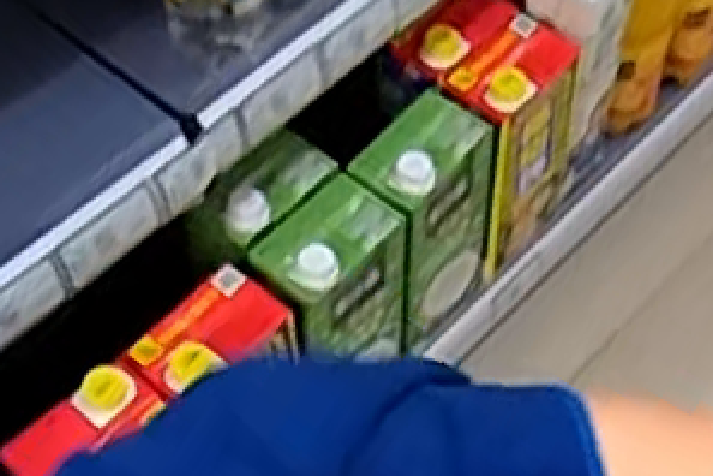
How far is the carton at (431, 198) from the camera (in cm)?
100.0
